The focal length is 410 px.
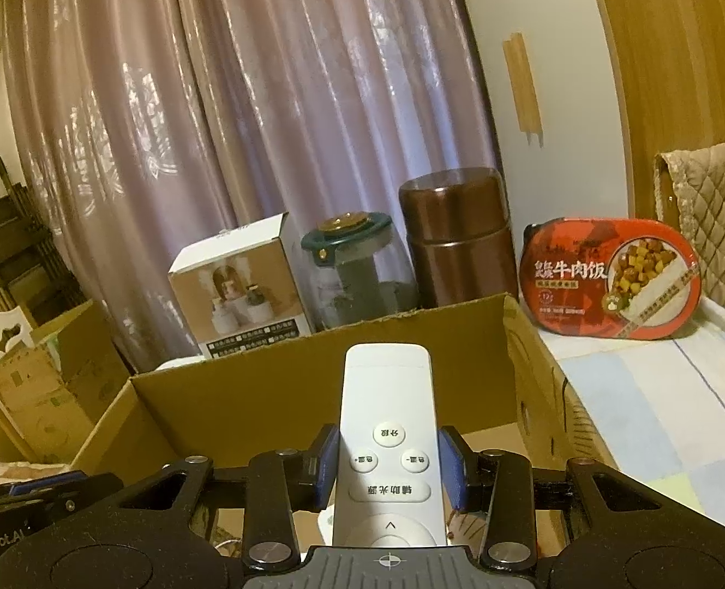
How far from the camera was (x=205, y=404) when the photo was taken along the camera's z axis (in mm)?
326

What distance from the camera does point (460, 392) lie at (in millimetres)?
315

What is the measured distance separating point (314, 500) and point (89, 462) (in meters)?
0.258

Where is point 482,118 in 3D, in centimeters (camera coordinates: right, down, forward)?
(35.6, -55.1, 113.5)

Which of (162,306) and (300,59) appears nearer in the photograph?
(300,59)

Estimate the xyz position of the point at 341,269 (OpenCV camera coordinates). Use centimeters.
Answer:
(-2.2, -2.6, 41.6)

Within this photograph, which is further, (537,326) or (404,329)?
(537,326)

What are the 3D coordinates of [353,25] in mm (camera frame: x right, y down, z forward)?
(-43, -836, 1063)

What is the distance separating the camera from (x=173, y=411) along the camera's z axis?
33.2 centimetres

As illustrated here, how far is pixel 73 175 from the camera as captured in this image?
1323 mm

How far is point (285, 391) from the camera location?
0.318 metres

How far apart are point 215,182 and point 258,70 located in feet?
1.335

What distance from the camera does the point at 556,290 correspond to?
1.359 ft

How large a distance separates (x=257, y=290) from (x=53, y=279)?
166.7 centimetres

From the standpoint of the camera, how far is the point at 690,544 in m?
0.041

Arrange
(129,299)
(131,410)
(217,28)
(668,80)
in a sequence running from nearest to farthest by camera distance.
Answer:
(131,410) < (668,80) < (217,28) < (129,299)

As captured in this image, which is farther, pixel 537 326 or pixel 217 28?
pixel 217 28

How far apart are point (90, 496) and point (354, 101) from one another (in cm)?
125.0

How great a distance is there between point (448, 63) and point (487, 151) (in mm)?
311

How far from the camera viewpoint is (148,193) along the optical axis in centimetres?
134.6

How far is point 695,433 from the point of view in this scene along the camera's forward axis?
24.2cm

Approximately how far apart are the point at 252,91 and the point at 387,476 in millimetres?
1304

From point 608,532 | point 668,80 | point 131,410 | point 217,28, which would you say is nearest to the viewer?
point 608,532
